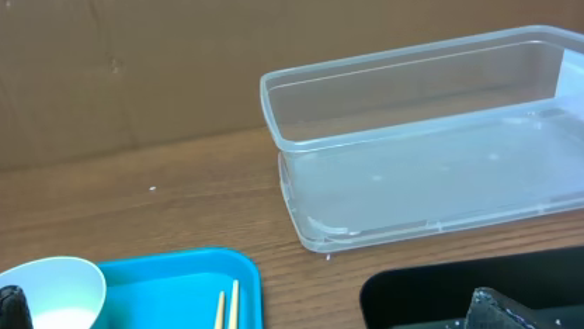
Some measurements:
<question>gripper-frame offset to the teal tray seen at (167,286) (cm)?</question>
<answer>6.5 cm to the left, 18.9 cm down, 21.9 cm forward</answer>
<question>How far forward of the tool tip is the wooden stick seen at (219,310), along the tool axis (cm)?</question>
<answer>18.1 cm</answer>
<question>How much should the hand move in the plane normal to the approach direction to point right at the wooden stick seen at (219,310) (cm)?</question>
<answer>2.0 cm to the left, 17.7 cm down</answer>
